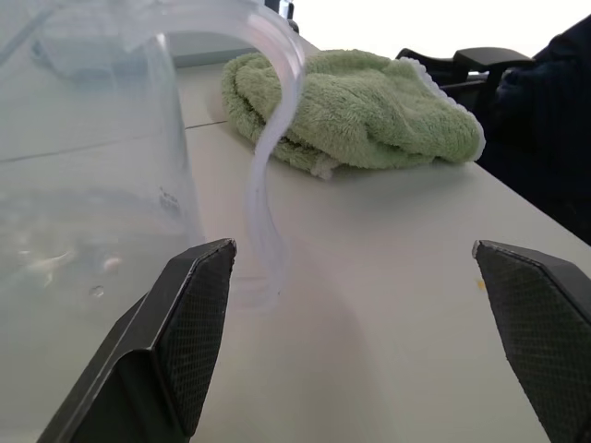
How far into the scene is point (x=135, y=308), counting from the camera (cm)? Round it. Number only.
6
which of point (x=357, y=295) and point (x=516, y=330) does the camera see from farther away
point (x=357, y=295)
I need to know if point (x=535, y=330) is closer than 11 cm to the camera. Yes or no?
yes
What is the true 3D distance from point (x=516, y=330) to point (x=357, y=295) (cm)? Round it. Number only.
8
